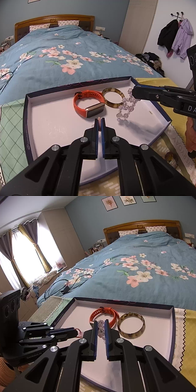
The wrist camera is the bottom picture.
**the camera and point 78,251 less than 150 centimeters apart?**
No

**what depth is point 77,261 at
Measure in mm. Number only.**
2645

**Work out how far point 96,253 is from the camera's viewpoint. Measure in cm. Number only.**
137.8

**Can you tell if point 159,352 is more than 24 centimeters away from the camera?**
No

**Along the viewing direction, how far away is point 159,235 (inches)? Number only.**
42.9

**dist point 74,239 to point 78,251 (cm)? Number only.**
42.4

